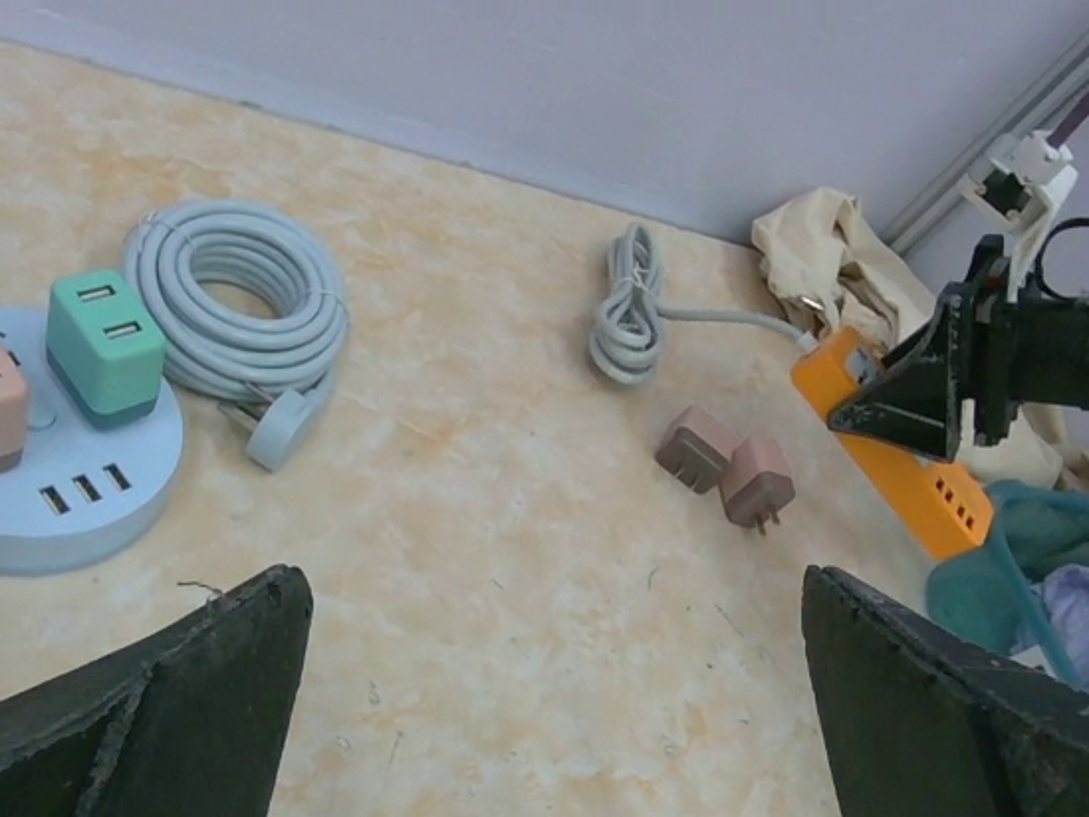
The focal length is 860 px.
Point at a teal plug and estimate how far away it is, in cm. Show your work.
Position in the image: (104, 338)
Edge pixels: (60, 278), (147, 413)
Apparent span = sqrt((147 - 60)^2 + (413 - 278)^2) = 161 px
Real span ≈ 5.6 cm
Depth = focal length * real span / apparent span = 860 * 5.6 / 161 = 29.9 cm
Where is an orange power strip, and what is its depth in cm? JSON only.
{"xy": [933, 494], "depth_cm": 50.6}
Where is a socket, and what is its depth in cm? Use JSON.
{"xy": [40, 520], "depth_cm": 30.3}
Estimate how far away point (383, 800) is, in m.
0.34
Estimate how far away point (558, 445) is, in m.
0.51
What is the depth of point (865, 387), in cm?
50.7
